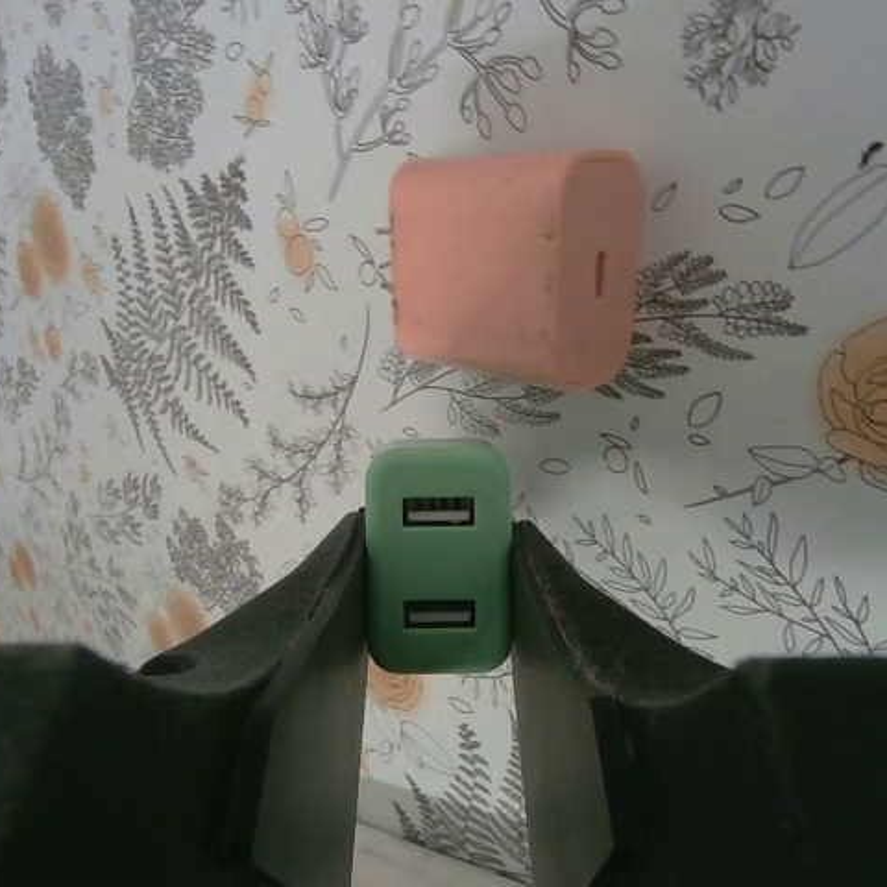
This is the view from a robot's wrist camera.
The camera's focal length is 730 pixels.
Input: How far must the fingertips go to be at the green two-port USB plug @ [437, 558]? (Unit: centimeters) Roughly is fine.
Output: Roughly 2 cm.
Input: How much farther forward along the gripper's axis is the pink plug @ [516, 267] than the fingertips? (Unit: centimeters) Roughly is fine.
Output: Looks like 2 cm.
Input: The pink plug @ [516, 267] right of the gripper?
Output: yes
